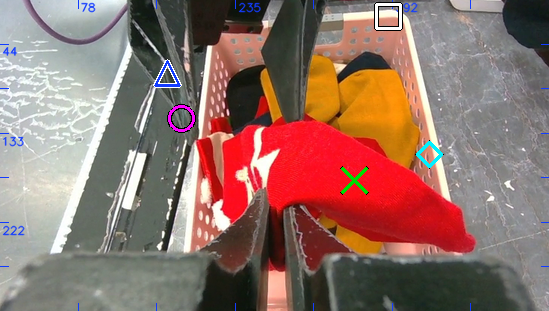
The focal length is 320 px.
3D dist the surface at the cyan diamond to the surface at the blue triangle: 21.6 cm
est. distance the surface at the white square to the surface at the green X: 27.0 cm
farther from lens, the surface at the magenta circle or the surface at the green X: the surface at the magenta circle
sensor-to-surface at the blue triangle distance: 20.0 cm
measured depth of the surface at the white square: 33.0 cm
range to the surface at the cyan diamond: 27.1 cm
